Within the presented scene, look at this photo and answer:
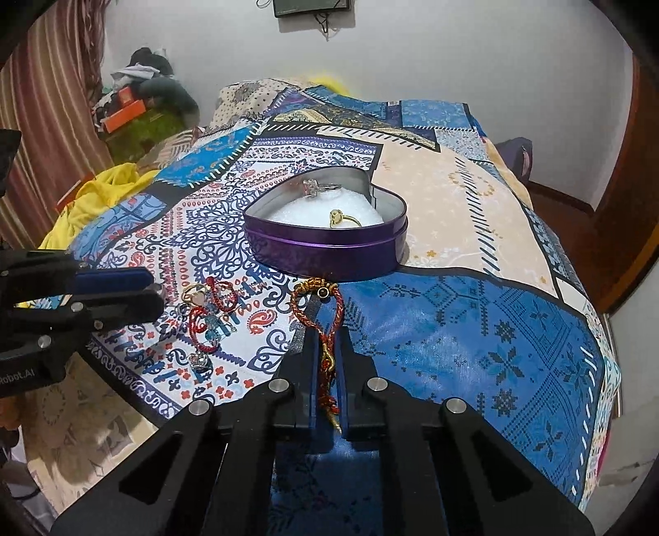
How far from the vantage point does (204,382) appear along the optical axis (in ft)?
0.354

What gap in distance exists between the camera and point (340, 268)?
14.0 cm

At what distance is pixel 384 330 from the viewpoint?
119mm

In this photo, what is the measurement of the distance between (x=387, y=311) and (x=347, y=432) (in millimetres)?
73

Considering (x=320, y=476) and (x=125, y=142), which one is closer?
(x=320, y=476)

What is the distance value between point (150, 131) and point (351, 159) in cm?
160.0

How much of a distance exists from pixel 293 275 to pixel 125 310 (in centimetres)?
9.9

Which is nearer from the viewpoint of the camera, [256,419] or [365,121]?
[256,419]

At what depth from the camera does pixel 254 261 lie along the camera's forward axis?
0.170m

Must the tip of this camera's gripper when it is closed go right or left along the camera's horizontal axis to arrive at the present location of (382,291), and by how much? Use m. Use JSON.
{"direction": "right", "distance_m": 0.033}

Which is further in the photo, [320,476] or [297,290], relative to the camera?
[297,290]

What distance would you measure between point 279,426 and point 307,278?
3.81 inches

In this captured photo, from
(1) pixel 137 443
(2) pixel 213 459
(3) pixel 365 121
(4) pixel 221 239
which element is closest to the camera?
(2) pixel 213 459

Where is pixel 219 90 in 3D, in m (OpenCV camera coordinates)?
(-0.651, -1.182, 1.238)

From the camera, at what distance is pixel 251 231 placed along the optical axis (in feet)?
0.500

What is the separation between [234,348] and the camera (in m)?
0.123

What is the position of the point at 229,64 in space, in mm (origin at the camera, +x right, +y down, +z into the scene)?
(-560, -1280, 1092)

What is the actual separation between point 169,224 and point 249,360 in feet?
0.503

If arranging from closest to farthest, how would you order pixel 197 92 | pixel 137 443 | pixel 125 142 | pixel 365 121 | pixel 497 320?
pixel 137 443, pixel 497 320, pixel 365 121, pixel 125 142, pixel 197 92

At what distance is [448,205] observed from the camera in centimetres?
19.4

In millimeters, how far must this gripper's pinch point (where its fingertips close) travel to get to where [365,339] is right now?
24

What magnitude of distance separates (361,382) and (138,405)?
0.370 ft

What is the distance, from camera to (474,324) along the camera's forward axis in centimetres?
11.0

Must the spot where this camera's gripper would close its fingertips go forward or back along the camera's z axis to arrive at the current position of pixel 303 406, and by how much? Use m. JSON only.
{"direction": "back", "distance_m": 0.059}

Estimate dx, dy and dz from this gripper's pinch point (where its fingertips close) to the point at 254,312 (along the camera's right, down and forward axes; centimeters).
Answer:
(-3.8, -1.4, 0.9)

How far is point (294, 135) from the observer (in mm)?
297

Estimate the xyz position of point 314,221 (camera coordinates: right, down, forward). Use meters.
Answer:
(-0.004, -0.033, 0.161)
